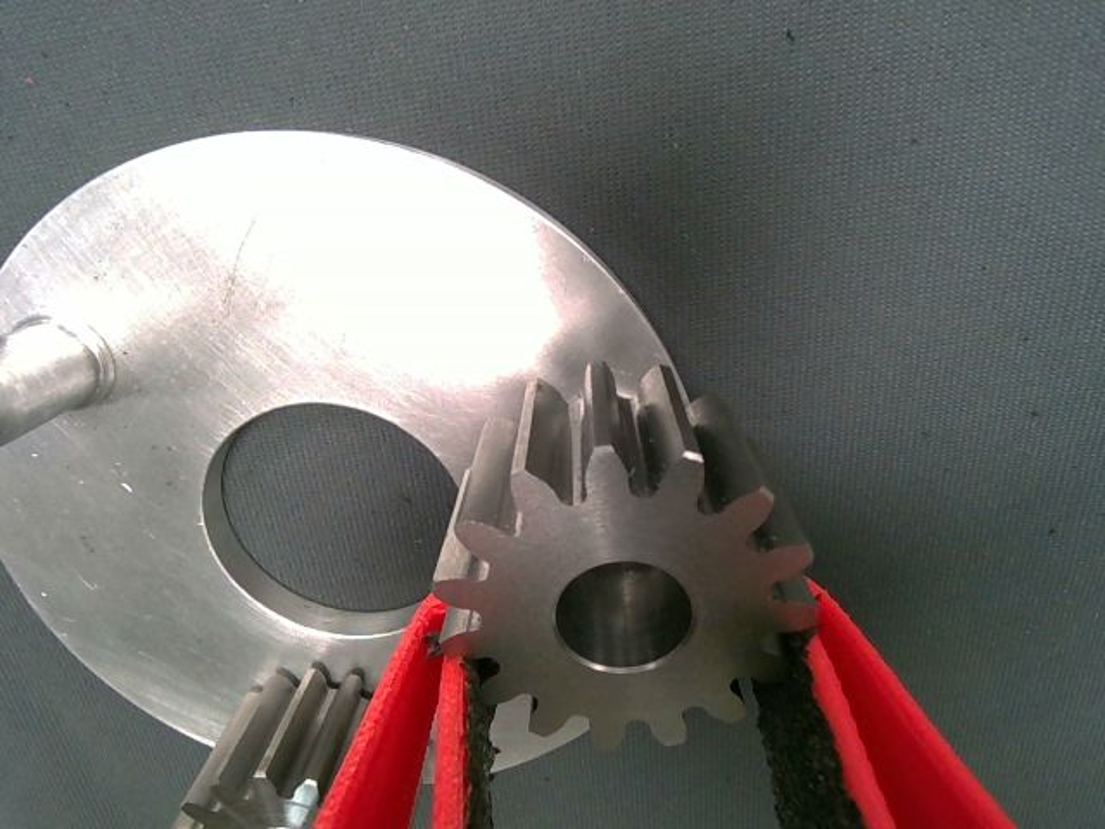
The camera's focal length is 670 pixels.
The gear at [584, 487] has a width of 0.038 m.
